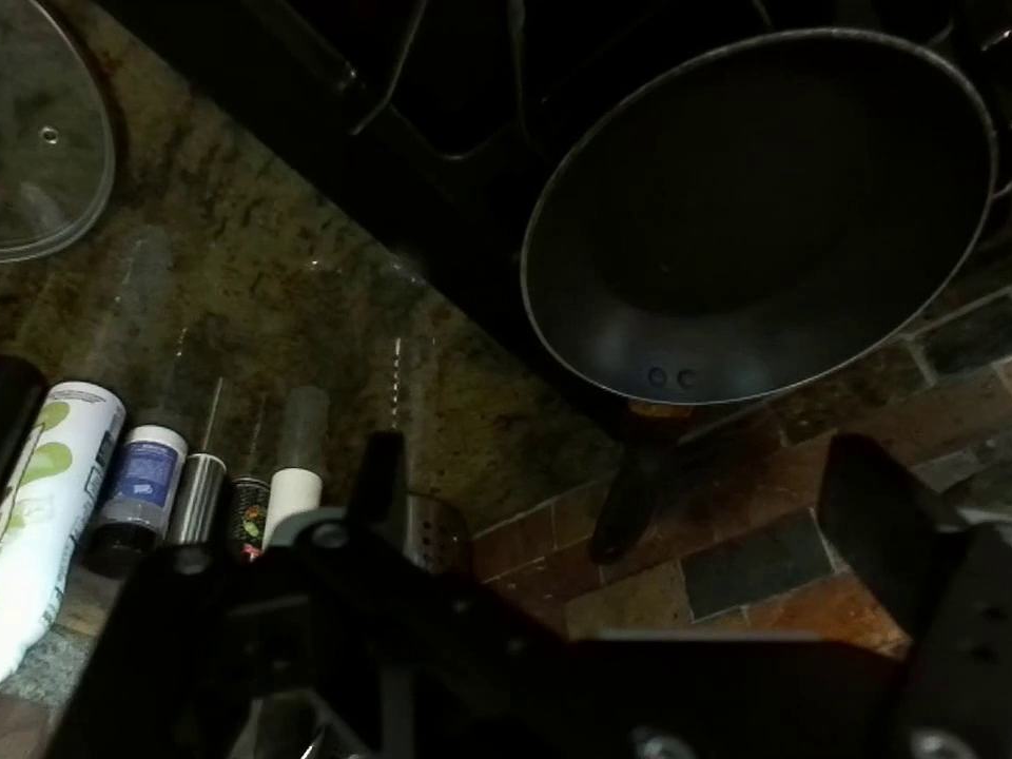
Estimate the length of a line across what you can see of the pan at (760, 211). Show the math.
Physical span ≈ 20.4 cm
Edges: (568, 371), (949, 63)
Span in pixels = √((949 − 568)² + (371 − 63)²) = 490 px
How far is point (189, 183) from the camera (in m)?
0.425
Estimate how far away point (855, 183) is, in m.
0.362
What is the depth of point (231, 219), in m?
0.443
